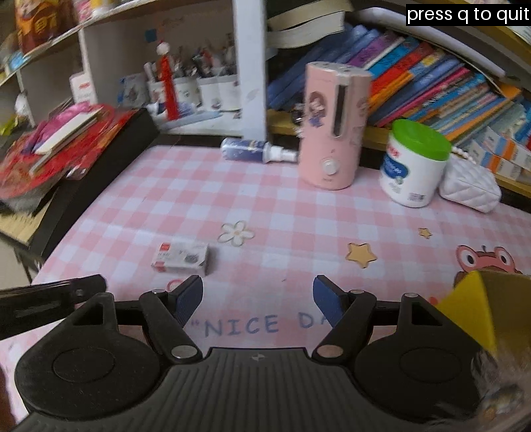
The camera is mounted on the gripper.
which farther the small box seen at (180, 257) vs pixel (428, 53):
Pixel (428, 53)
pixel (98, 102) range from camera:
0.473 m
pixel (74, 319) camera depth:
0.061 m
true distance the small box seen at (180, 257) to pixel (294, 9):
0.393 m
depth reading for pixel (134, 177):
0.374 m
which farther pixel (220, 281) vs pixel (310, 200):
Pixel (310, 200)
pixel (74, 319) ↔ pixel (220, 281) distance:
0.179 m
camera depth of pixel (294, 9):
0.281 m
